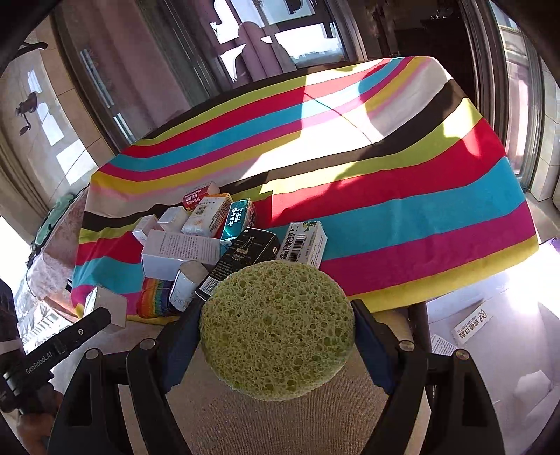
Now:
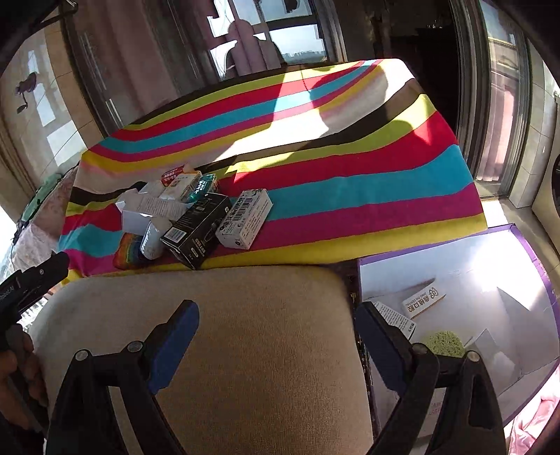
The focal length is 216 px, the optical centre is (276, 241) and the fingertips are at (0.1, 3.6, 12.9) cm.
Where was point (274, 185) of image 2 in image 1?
[321, 211]
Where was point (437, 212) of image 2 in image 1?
[499, 240]
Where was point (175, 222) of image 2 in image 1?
[211, 268]
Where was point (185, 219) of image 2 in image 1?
[224, 267]
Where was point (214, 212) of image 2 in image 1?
[261, 256]
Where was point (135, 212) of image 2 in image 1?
[160, 257]
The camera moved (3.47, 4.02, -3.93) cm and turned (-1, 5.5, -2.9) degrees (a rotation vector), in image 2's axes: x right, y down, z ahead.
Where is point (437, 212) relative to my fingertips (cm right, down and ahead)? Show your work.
Match in image 1: (499, 240)
Lens distortion: too large to triangulate
Depth by eye ≈ 19.3 cm
Right of the camera ≈ 18.2 cm
Down from the camera ≈ -3.2 cm
Offset = (right, down, depth) - fingertips = (18.2, -3.2, 19.3) - (0.1, 3.6, 12.9) = (18.1, -6.8, 6.4) cm
Is that point where the fingertips would close? no
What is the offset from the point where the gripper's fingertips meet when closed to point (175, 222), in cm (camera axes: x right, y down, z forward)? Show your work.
Match in image 1: (211, 268)
Lens distortion: small
Without the rotation = (211, 268) rotated by (1, -5.5, 2.9) degrees = (187, 261)
Disparity in y = 261 - 222 = 39 px
Pixels from centre = 261 - 241 = 20 px
Depth = (focal length * move down - pixels from centre * move ahead) / disparity = (216 * 4.02 - 20 * (-3.93)) / 39 = (868.32 - (-78.6)) / 39 = 946.92 / 39 = 24.3 cm
Right of the camera ≈ -12.4 cm
Down from the camera ≈ -2.3 cm
Offset = (right, down, depth) - fingertips = (-12.4, -2.3, 24.3) - (0.1, 3.6, 12.9) = (-12.5, -5.9, 11.4) cm
Is that point where the fingertips would close? no
